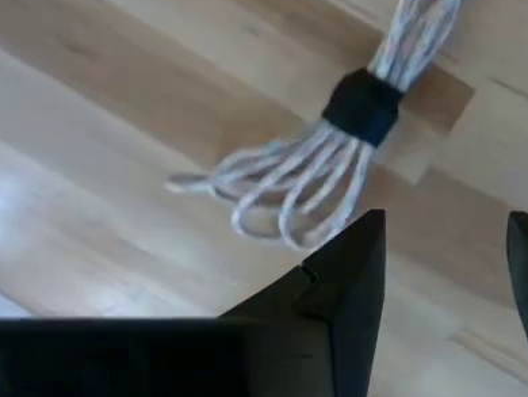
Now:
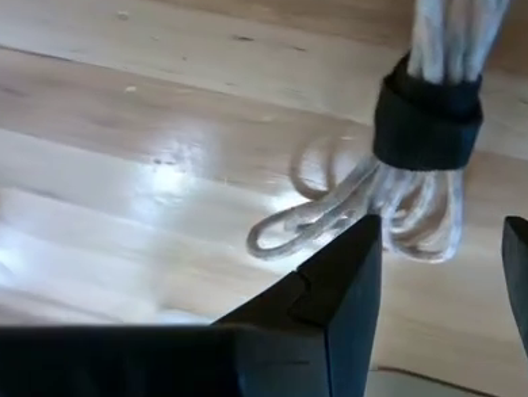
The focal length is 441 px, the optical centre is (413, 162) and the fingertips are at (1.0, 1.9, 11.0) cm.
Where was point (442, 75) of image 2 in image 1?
[386, 75]
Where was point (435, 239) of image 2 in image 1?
[324, 224]
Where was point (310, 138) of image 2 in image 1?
[259, 121]
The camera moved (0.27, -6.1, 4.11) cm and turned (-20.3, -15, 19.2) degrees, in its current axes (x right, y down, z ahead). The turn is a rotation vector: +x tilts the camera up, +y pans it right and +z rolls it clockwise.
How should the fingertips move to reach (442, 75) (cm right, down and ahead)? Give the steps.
Same point in image 1: (386, 75)
Lens distortion: small
With the camera's turn undone = (386, 75) rotated by (20.3, 15, -19.2) degrees = (445, -111)
Parallax in y = -111 - 75 = -186 px
Pixels from centre = -111 - 162 = -273 px
Depth = (focal length × move down - pixels from centre × move ahead) / parallax = (441 × (-6.1) - (-273) × 4.11) / (-186) = (-2690.1 - (-1122.03)) / (-186) = -1568.07 / (-186) = 8.4 cm
Right of the camera = (x - centre x) × depth / focal length = (442 - 413) × 8.4 / 441 = 0.6 cm
Down from the camera = (y - centre y) × depth / focal length = (75 - 162) × 8.4 / 441 = -1.7 cm
Offset = (right, down, depth) - fingertips = (0.6, -1.7, 8.4) - (1.0, 1.9, 11.0) = (-0.4, -3.6, -2.6) cm
Between the fingers? no
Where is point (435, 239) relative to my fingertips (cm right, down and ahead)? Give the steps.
Same point in image 1: (324, 224)
Lens distortion: small
With the camera's turn undone = (324, 224) rotated by (20.3, 15, -19.2) degrees = (438, 75)
Parallax in y = 75 - 239 = -164 px
Pixels from centre = 75 - 162 = -87 px
Depth = (focal length × move down - pixels from centre × move ahead) / parallax = (441 × (-6.1) - (-87) × 4.11) / (-164) = (-2690.1 - (-357.57)) / (-164) = -2332.53 / (-164) = 14.2 cm
Right of the camera = (x - centre x) × depth / focal length = (435 - 413) × 14.2 / 441 = 0.7 cm
Down from the camera = (y - centre y) × depth / focal length = (239 - 162) × 14.2 / 441 = 2.5 cm
Offset = (right, down, depth) - fingertips = (0.7, 2.5, 14.2) - (1.0, 1.9, 11.0) = (-0.3, 0.6, 3.2) cm
Between the fingers? no
